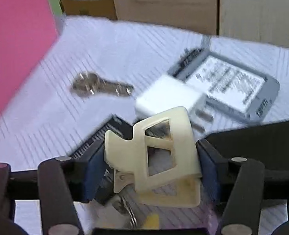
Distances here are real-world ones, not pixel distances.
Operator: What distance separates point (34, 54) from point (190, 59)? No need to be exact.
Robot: approximately 162 mm
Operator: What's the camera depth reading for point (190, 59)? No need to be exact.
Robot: approximately 270 mm
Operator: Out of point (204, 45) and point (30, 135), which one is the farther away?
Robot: point (204, 45)
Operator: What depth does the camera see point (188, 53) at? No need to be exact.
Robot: approximately 276 mm
